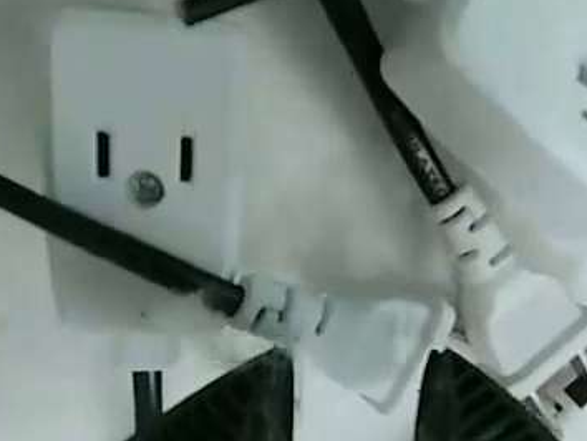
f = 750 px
**Question:** Compute the depth of the spot at (x=398, y=222) in camera coordinates.
**Answer:** 137 millimetres

**Question:** Find the depth of the white two-prong plug @ (x=368, y=339).
**Answer:** 124 millimetres

**Question:** What is the distance between the white two-prong plug @ (x=368, y=339) and the spot at (x=0, y=7), measured point to point?
**Answer:** 78 millimetres

**Question:** By how much does the camera's distance to the spot at (x=342, y=390) exceed its distance to the spot at (x=0, y=7)?
**Answer:** 20 millimetres

**Question:** Do you think the spot at (x=365, y=249) or the spot at (x=440, y=383) is closer to the camera?
**Answer:** the spot at (x=440, y=383)

